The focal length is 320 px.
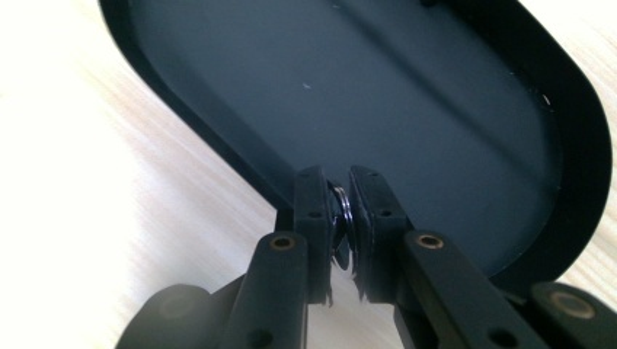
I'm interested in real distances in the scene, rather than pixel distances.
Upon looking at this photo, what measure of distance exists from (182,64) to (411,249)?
0.552 feet

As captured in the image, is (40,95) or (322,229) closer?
(322,229)

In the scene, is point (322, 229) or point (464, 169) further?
point (464, 169)

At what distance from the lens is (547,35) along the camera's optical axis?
158 mm

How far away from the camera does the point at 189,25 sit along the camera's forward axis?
180 millimetres

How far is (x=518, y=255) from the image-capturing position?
0.622 ft

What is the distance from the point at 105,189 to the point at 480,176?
0.223m

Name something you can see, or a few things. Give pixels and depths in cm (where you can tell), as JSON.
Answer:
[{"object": "small metal ring", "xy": [342, 208]}, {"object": "black oval tray", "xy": [581, 146], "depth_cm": 17.3}]

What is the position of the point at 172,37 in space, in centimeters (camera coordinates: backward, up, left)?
(-18.1, 8.0, 7.8)

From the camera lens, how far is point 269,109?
0.603 ft

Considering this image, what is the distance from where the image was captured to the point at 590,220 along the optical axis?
0.544 ft

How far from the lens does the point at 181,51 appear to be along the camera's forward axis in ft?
0.596

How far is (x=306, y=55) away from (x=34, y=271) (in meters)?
0.208

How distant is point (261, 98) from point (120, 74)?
0.083 metres

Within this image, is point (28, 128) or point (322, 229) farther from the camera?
point (28, 128)

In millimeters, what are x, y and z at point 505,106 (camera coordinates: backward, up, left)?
(-182, 40, -115)

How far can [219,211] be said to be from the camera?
189 mm

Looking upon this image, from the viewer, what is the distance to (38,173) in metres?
0.186
